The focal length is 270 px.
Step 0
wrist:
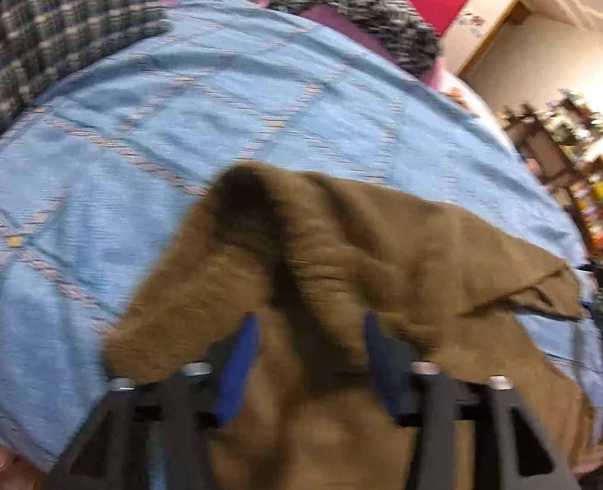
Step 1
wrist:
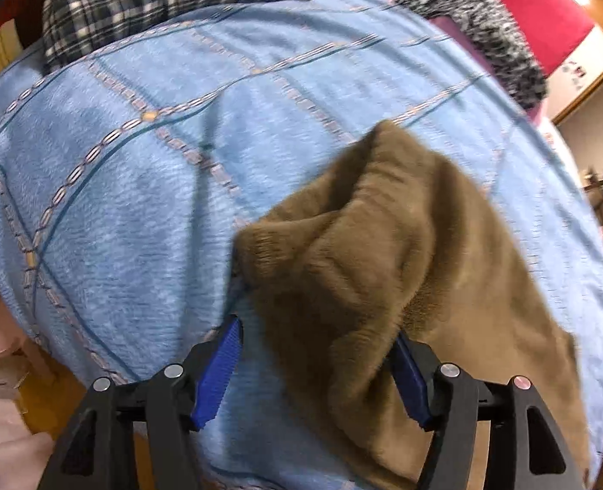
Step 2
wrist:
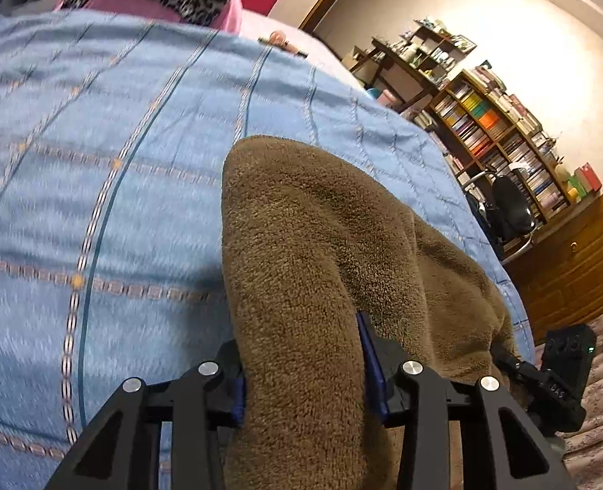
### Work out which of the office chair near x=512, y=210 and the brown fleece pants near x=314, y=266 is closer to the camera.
The brown fleece pants, it seems.

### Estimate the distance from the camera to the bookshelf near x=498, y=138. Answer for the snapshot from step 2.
It's 163.1 cm away.

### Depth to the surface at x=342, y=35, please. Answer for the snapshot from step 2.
Approximately 369.9 cm.

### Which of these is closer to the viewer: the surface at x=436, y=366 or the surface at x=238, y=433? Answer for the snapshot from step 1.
The surface at x=436, y=366 sits closer.

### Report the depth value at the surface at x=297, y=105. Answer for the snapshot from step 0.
Roughly 31.3 cm from the viewpoint.

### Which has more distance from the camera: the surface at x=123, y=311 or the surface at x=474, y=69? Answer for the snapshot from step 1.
the surface at x=474, y=69

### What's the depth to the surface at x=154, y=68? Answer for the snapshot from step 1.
Roughly 16.5 cm from the viewpoint.

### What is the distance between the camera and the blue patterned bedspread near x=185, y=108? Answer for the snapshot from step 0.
Roughly 24.0 cm.

